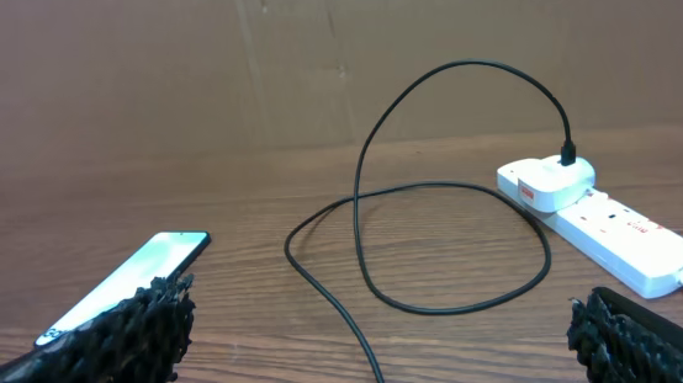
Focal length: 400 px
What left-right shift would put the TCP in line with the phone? My estimate is 24.3 cm to the left.
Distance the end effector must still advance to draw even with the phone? That'd be 28.2 cm.
